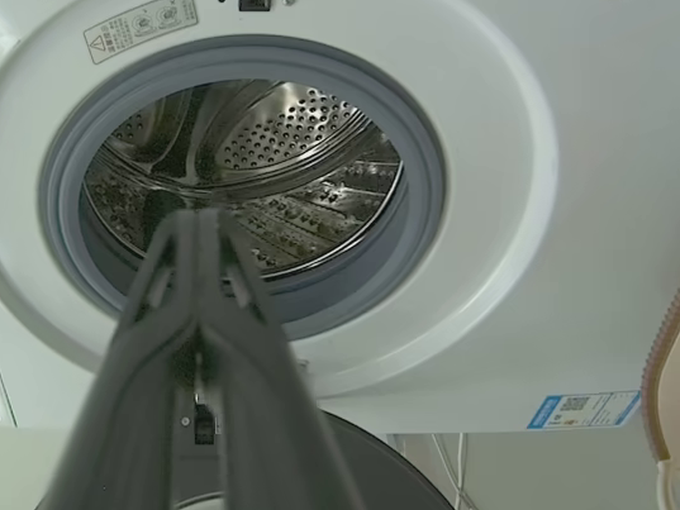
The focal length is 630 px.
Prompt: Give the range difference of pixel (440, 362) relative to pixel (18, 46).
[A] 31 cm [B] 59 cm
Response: A

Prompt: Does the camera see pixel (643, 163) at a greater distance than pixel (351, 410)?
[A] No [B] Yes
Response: A

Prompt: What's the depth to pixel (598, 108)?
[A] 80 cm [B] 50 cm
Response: B

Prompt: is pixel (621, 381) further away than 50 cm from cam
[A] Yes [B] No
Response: A

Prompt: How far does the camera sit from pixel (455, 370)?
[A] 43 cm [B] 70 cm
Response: B

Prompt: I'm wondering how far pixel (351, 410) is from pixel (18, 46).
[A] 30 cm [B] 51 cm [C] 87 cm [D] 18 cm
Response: B

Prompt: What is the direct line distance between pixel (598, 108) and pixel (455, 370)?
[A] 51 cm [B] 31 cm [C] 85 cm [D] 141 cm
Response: B

